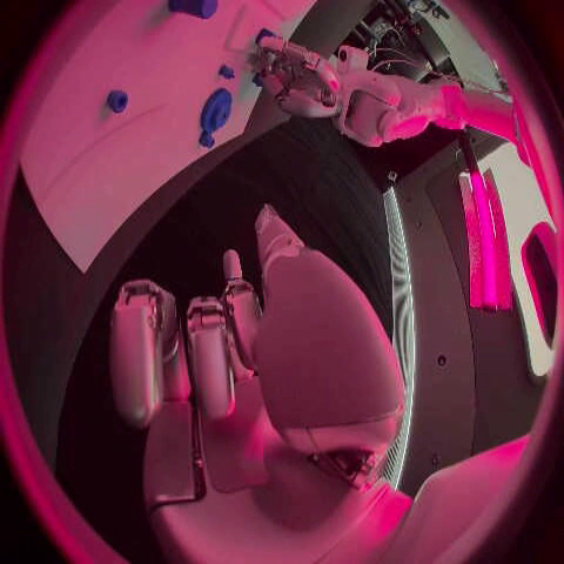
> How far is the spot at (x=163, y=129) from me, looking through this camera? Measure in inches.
Its depth is about 4.9 in.
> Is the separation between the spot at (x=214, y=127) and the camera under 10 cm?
No.
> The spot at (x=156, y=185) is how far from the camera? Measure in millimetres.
The spot at (x=156, y=185) sits about 176 mm away.
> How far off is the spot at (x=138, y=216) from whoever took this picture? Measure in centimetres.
Roughly 17.7 cm.
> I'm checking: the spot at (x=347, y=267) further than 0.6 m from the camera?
Yes.
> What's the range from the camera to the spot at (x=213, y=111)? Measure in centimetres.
Its depth is about 16.5 cm.
